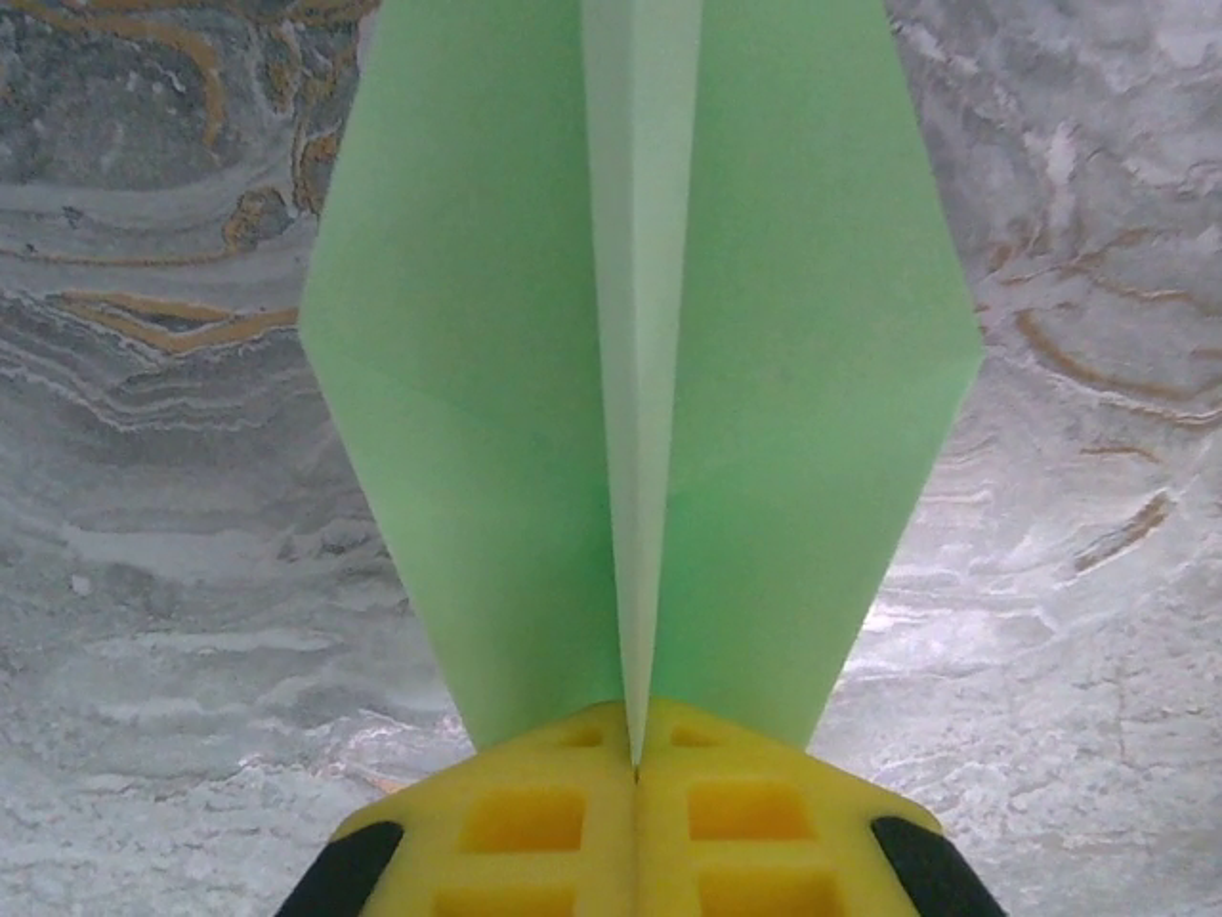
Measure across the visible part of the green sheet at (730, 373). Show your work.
Actual size ≈ 7.1 cm
Edge pixels: (317, 373), (972, 373)
Size in the image = 972 - 317 = 655 px
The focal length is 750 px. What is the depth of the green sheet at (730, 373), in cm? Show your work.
Depth = focal length × actual size / size in the image = 750 × 7.1 / 655 = 8.1 cm
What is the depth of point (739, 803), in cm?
7.1
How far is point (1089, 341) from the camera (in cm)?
13.5
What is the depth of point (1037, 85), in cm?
12.4
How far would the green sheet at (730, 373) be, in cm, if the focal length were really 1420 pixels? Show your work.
Depth = focal length × actual size / size in the image = 1420 × 7.1 / 655 = 15.4 cm
